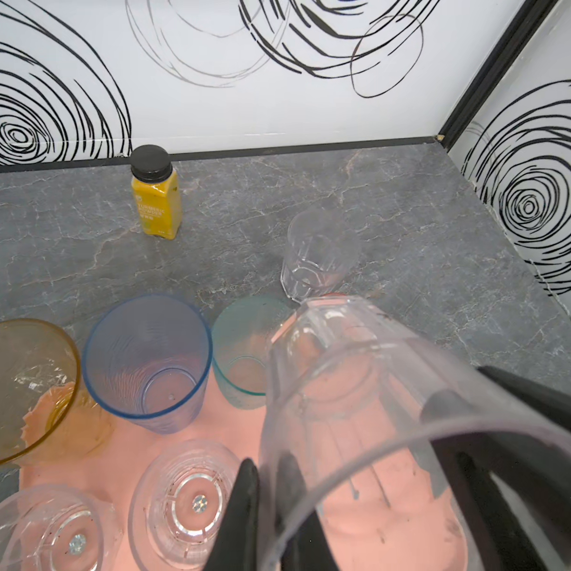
Check: the yellow bottle at pixel (156, 191) lies to the left of the end effector? Return a boolean.
True

gripper pushed 570 mm where it points... still short of the yellow bottle at pixel (156, 191)? Return a boolean.
False

